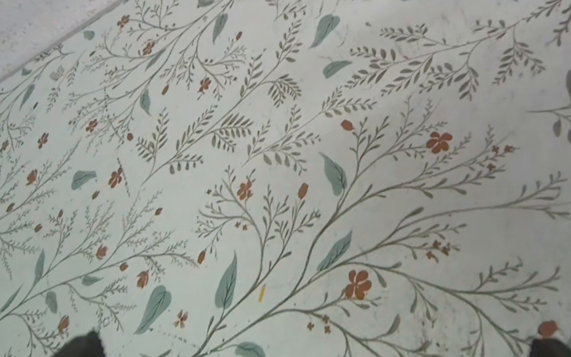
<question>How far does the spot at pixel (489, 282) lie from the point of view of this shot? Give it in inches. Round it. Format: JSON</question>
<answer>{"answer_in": 9}</answer>
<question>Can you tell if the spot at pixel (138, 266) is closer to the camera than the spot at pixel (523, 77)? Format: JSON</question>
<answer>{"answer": false}</answer>
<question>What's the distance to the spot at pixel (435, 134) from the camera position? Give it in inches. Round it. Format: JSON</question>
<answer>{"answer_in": 10}</answer>
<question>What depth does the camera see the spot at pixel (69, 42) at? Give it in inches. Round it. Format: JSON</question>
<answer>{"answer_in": 21}</answer>
